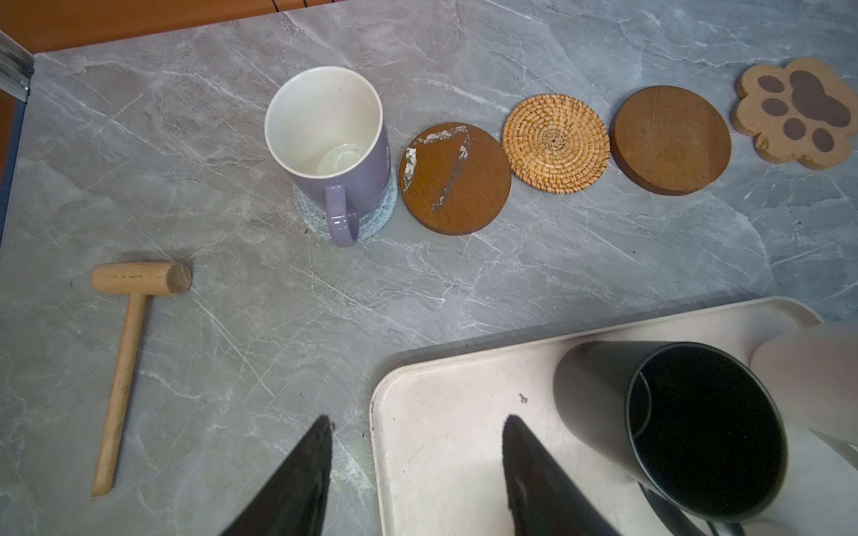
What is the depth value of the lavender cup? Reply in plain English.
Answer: I'd say 278 mm.
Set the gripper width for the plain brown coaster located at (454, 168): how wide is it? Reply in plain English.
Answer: The plain brown coaster located at (454, 168): about 108 mm.
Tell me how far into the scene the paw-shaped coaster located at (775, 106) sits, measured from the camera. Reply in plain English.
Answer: It's about 302 mm away.
